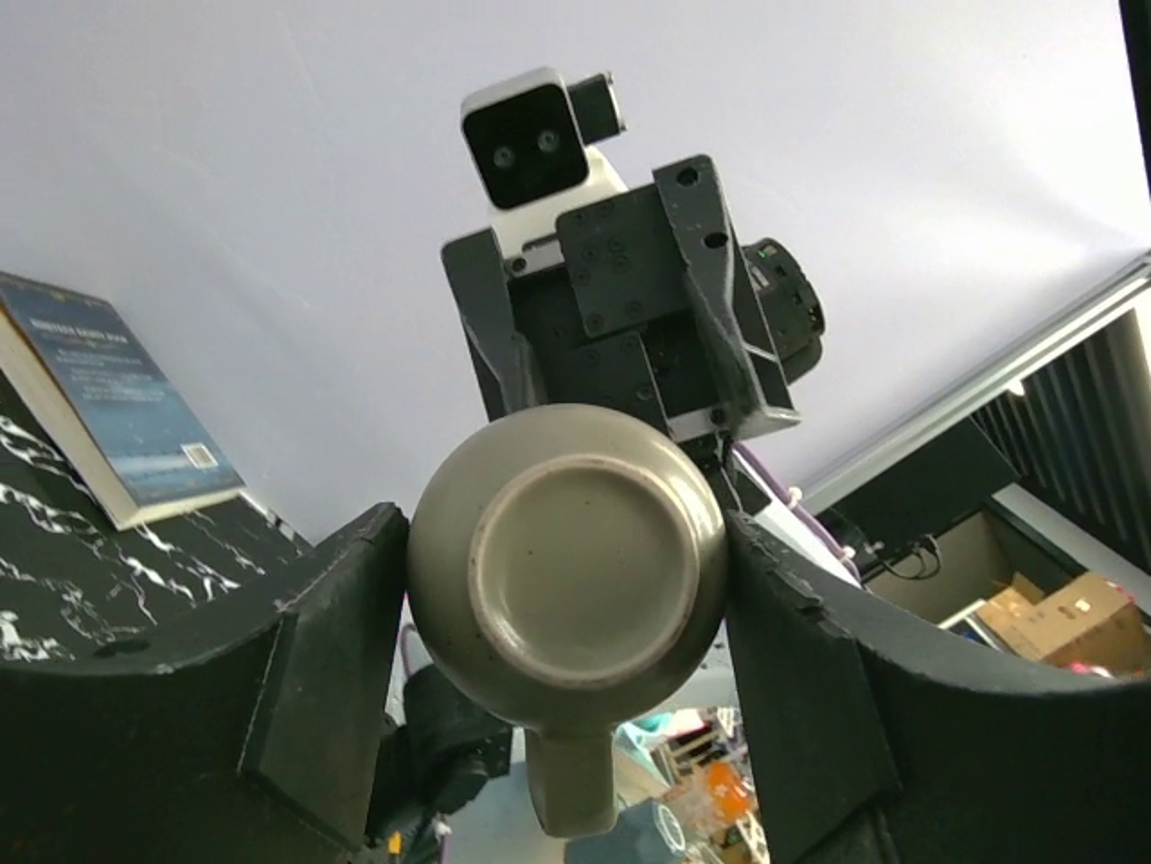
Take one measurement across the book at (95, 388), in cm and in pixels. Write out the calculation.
Real span ≈ 21.6 cm
Edge pixels: (13, 276), (185, 511)
Apparent span = √((185 - 13)² + (511 - 276)²) = 291 px
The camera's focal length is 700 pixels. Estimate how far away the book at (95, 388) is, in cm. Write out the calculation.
Distance = focal length × real span / apparent span = 700 × 21.6 / 291 = 52.0 cm
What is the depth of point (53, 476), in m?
0.47
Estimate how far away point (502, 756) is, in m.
0.48
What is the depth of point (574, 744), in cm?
12.4
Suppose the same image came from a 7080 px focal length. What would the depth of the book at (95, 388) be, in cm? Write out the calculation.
Distance = focal length × real span / apparent span = 7080 × 21.6 / 291 = 525.5 cm
